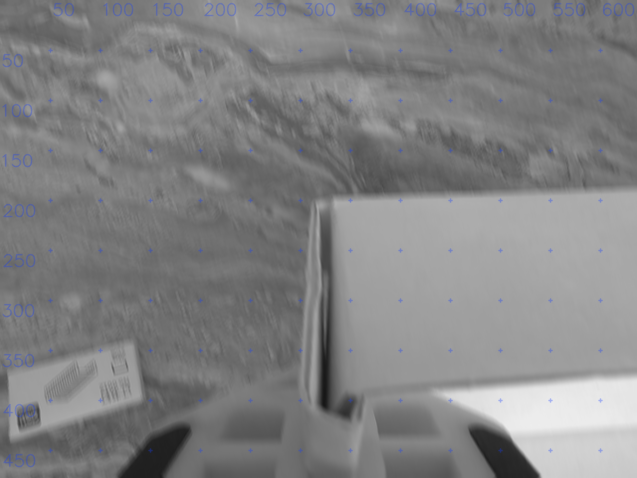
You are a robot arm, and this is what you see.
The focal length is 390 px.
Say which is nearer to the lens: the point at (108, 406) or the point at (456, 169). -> point at (108, 406)
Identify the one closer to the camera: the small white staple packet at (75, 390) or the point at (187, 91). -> small white staple packet at (75, 390)
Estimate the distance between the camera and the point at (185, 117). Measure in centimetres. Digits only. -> 29.3
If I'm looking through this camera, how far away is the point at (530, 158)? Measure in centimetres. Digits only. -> 38.2
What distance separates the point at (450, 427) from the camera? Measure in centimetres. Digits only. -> 6.2
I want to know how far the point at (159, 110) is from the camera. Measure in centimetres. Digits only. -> 29.0
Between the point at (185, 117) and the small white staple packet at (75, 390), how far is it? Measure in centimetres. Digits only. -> 19.8
